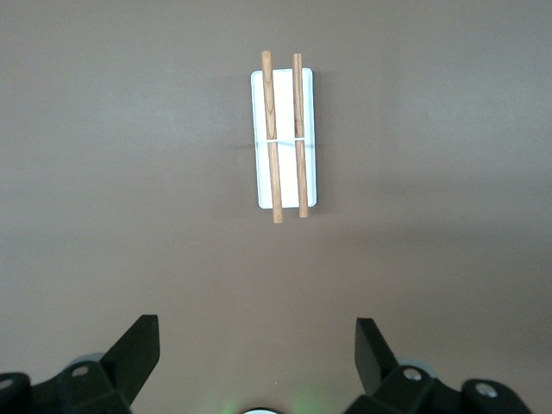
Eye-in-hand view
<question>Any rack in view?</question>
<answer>Yes.</answer>
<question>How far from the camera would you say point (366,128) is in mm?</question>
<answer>Roughly 591 mm.</answer>
